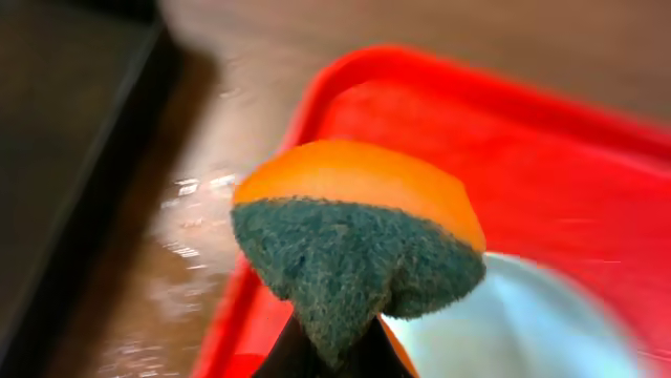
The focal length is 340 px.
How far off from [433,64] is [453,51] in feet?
0.09

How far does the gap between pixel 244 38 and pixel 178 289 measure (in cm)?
16.1

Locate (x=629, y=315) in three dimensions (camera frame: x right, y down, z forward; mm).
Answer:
(160, 68, 184)

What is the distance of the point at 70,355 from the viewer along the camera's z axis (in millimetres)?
187

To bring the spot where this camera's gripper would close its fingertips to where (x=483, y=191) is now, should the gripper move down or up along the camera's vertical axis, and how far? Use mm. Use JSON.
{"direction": "up", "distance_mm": 33}

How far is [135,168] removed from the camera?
20.5 centimetres

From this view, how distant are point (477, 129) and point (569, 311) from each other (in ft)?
0.37

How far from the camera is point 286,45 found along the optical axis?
22.0 centimetres

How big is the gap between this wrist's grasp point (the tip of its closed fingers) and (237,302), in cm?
10.5

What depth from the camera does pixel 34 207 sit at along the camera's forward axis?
0.20 m

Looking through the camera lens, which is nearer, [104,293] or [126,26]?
[104,293]

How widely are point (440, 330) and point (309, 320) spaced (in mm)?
139

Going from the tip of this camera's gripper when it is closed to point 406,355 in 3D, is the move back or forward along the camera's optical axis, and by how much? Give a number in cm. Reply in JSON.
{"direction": "forward", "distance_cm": 8.8}

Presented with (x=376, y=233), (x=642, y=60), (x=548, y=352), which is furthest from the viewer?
(x=642, y=60)

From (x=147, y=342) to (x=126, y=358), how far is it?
0.54 inches

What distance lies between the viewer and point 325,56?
0.22 metres

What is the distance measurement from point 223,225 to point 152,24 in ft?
0.45

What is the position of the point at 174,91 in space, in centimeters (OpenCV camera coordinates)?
(-10.2, -6.2, 21.5)

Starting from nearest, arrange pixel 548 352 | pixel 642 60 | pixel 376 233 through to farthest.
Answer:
pixel 376 233, pixel 548 352, pixel 642 60

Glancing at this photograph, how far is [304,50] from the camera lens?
219 millimetres

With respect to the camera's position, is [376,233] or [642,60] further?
[642,60]

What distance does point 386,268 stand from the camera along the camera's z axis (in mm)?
71

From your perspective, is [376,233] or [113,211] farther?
[113,211]

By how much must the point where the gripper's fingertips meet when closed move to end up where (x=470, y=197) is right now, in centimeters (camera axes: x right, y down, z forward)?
(7.9, -2.9, 10.2)

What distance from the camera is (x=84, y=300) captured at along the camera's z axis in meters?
0.19

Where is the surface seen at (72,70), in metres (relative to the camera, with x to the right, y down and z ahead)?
(-0.167, -0.076, 0.214)

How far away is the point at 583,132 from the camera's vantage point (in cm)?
19.9
